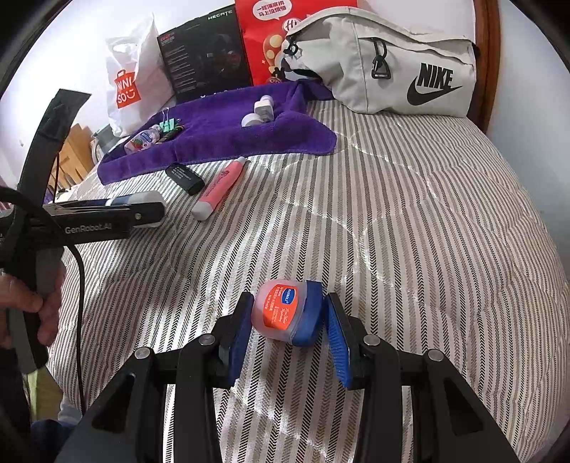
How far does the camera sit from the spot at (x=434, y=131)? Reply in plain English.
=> That's 24.1 cm.
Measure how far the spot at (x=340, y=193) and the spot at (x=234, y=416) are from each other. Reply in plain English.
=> About 18.1 cm apart.
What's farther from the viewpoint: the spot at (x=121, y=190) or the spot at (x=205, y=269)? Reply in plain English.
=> The spot at (x=121, y=190), I'd say.
